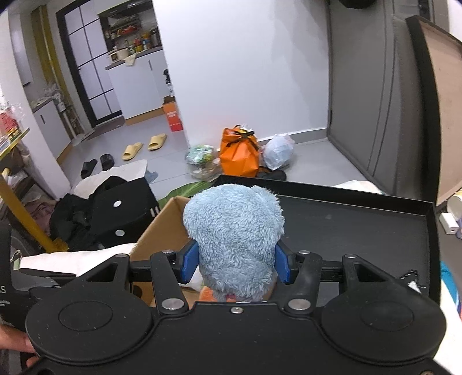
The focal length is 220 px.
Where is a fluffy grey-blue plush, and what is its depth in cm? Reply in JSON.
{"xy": [236, 223], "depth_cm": 12.3}
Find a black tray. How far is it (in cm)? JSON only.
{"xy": [392, 232], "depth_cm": 27.7}
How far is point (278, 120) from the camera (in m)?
1.269
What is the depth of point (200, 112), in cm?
114.4
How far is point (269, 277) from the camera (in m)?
0.125
